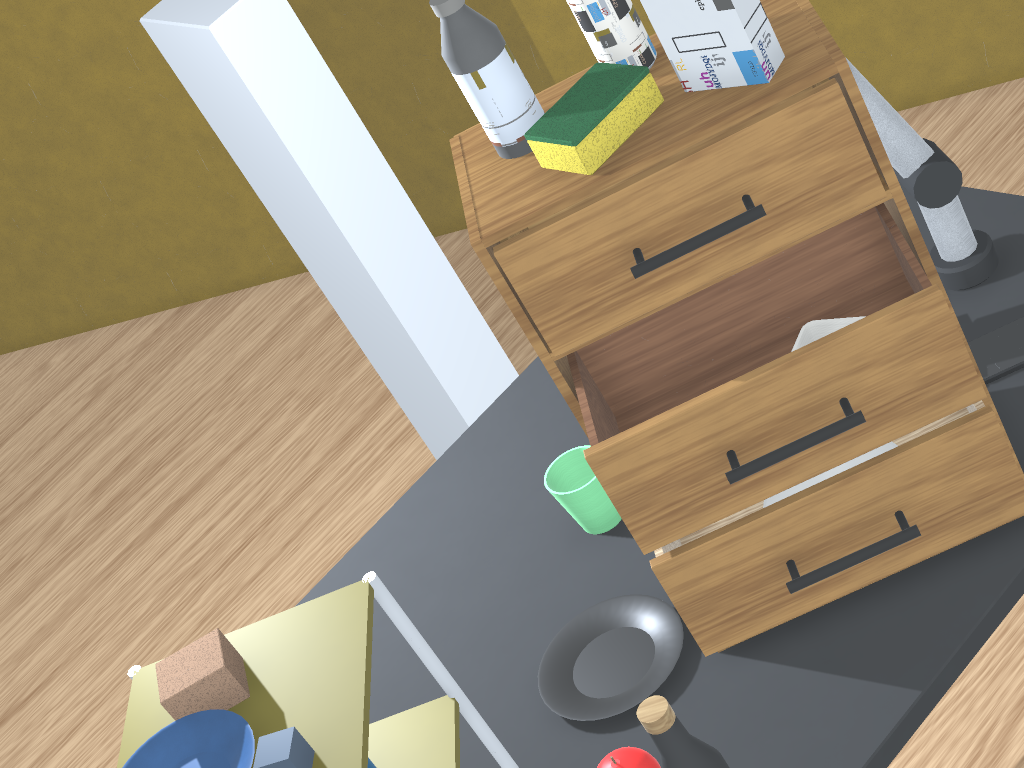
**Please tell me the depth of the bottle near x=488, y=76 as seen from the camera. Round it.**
The bottle near x=488, y=76 is at a depth of 6 feet.

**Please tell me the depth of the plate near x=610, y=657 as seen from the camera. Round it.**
The plate near x=610, y=657 is at a depth of 7 feet.

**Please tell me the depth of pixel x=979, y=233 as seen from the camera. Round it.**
Pixel x=979, y=233 is at a depth of 7 feet.

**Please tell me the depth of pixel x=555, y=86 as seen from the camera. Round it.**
Pixel x=555, y=86 is at a depth of 6 feet.

